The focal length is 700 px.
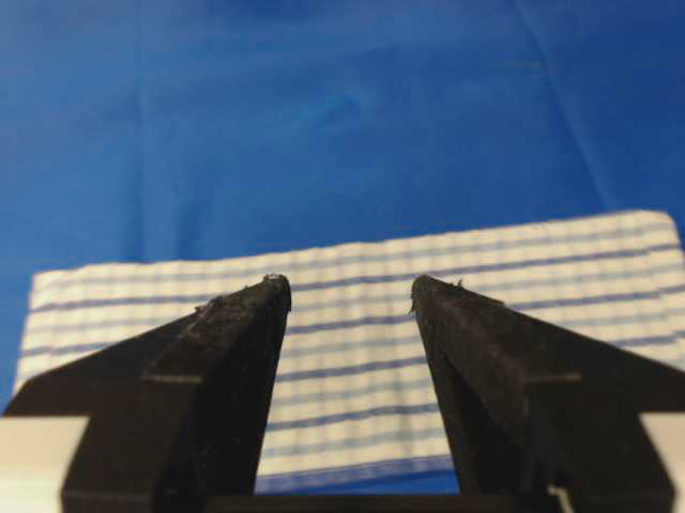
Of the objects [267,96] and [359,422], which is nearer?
[359,422]

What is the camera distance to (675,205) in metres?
0.398

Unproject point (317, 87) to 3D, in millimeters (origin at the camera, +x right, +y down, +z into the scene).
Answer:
(-14, -122, 474)

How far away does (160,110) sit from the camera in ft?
1.555

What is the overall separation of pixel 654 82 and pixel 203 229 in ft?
0.999

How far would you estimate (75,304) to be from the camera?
39.1cm

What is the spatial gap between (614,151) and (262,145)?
219 mm

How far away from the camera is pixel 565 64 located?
18.42 inches

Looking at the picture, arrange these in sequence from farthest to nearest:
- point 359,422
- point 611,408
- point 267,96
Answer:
point 267,96
point 359,422
point 611,408

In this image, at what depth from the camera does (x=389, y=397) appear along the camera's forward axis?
346 mm

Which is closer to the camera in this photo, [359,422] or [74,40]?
[359,422]

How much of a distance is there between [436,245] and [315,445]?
132 mm

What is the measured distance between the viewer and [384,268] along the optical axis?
0.388 metres

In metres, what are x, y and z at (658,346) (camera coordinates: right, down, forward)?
(0.161, 0.041, 0.349)

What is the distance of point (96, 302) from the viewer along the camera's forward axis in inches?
15.36

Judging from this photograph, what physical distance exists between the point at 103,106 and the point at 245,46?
0.110m

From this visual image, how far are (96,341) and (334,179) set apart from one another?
167mm

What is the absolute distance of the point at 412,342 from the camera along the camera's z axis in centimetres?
36.2

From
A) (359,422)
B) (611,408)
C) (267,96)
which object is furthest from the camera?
(267,96)

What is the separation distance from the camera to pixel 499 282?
1.237ft

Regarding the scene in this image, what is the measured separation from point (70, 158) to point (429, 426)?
0.291 metres

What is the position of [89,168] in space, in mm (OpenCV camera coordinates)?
(-161, -63, 449)
